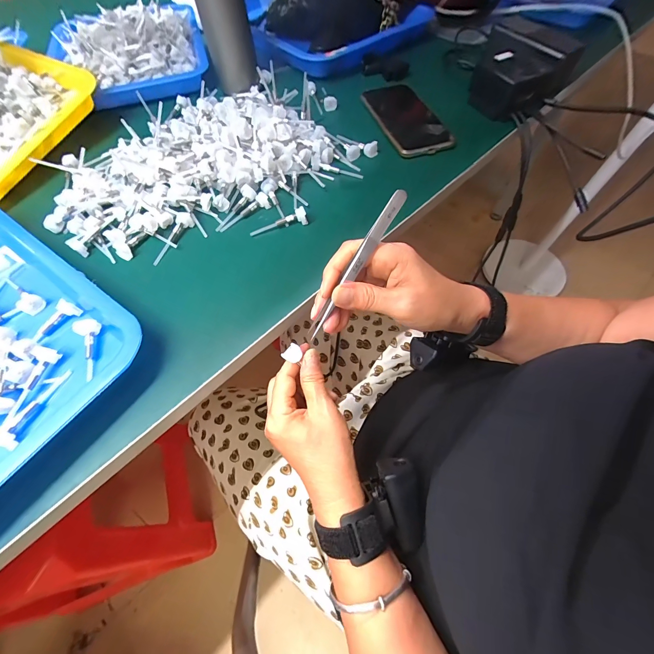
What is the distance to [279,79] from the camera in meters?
0.519

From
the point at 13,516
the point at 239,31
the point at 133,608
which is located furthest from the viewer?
the point at 133,608

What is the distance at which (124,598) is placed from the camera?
779mm

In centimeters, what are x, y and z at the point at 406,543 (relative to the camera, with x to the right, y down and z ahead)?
(6.8, 18.4, 26.0)

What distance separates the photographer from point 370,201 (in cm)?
38.6

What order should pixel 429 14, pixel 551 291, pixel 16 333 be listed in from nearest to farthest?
pixel 16 333 < pixel 429 14 < pixel 551 291

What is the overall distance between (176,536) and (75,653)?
0.411 meters

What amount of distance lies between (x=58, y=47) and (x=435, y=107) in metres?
0.657

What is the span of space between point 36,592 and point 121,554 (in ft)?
0.394

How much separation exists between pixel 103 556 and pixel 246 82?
78.6 cm

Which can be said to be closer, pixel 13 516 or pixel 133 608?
pixel 13 516

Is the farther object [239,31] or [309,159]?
[239,31]

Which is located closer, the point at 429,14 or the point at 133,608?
the point at 429,14

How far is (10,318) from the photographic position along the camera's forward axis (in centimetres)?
29.1

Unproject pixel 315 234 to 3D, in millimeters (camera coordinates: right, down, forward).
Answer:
(-13, -107, 354)

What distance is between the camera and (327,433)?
25.0cm

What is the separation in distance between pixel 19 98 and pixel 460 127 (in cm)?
59.9

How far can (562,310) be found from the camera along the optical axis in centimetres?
30.6

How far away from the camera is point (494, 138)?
41.0cm

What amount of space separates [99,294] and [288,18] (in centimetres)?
55.8

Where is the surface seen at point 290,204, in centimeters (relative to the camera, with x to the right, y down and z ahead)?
(-4.3, -14.5, 36.2)

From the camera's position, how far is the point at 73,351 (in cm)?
27.7

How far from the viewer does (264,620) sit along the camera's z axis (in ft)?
2.449
